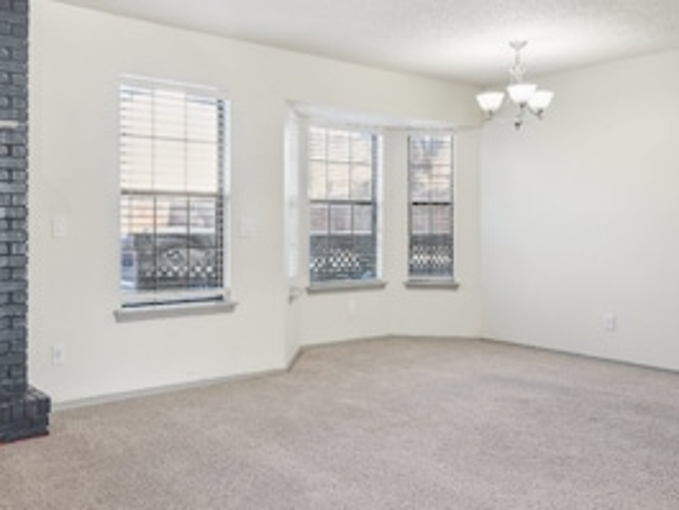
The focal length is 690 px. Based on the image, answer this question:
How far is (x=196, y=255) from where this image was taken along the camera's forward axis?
202 inches

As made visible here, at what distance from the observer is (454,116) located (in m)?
6.90

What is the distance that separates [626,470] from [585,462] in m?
0.19

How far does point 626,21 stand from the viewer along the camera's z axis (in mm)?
4761

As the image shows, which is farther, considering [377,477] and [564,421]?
[564,421]

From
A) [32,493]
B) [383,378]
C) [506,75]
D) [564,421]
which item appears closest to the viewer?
[32,493]

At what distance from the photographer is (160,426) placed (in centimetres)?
408

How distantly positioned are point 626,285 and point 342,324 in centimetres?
261

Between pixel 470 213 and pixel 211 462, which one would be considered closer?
pixel 211 462

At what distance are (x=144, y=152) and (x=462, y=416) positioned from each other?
2800 millimetres

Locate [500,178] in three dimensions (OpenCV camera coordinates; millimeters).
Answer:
(1585, -785, 6861)

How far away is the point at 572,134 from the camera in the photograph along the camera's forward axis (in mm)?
6258

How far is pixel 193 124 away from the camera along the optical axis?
5.07 meters

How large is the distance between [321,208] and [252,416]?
287cm

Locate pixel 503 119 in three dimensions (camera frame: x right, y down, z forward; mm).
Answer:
(1615, -1372, 6843)

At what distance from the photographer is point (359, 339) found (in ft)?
22.9

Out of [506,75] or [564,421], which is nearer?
[564,421]

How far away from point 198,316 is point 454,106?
3481 millimetres

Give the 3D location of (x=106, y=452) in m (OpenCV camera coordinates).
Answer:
(-1.24, 1.03, 3.64)

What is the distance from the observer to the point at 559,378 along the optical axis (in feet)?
17.9

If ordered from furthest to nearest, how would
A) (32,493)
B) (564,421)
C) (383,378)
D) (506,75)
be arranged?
1. (506,75)
2. (383,378)
3. (564,421)
4. (32,493)

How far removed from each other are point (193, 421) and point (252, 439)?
52 centimetres

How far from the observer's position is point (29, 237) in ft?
13.8
